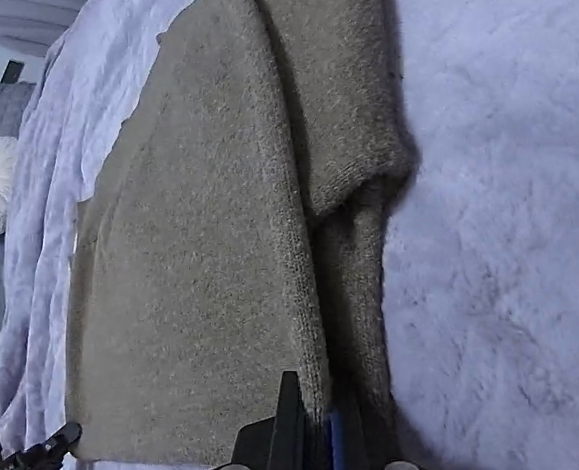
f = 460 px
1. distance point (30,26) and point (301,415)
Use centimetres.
249.7 cm
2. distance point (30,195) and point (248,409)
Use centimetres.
119.4 cm
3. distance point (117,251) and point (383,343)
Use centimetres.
22.9 cm
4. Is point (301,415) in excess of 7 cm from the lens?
yes
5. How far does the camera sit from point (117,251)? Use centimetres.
28.9 cm
